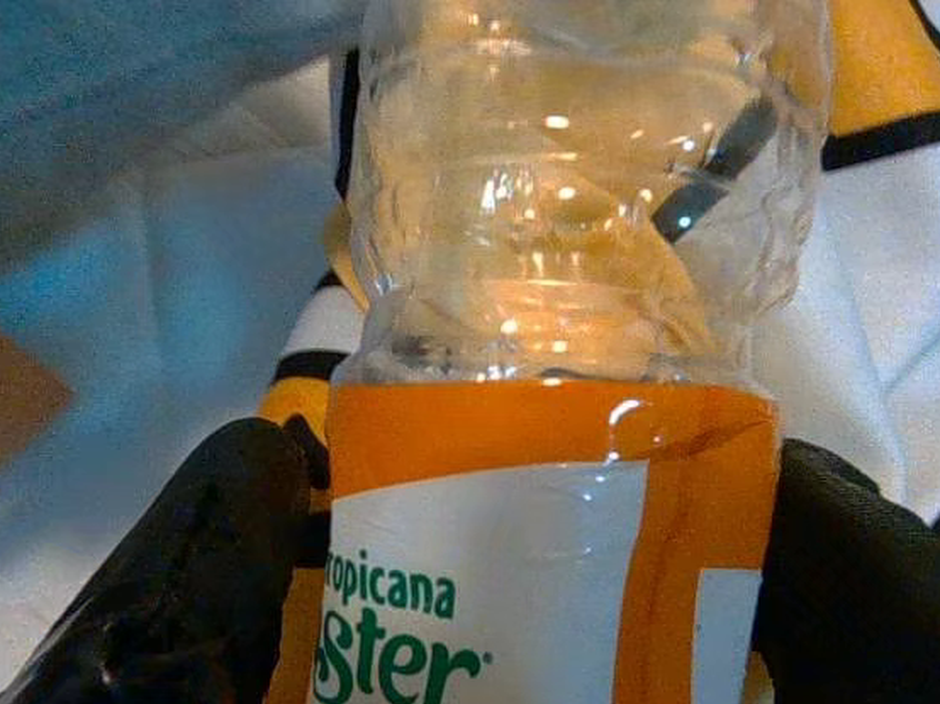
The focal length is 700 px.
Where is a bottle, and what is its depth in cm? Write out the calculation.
Pixel: (582, 178)
Endpoints: (337, 385), (776, 429)
Apparent span = √((776 - 337)² + (429 - 385)²) = 441 px
Real span ≈ 4.9 cm
Distance = focal length · real span / apparent span = 700 · 4.9 / 441 = 7.8 cm
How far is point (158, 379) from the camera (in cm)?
14.9
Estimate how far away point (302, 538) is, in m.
0.087
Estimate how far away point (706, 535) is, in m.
0.071
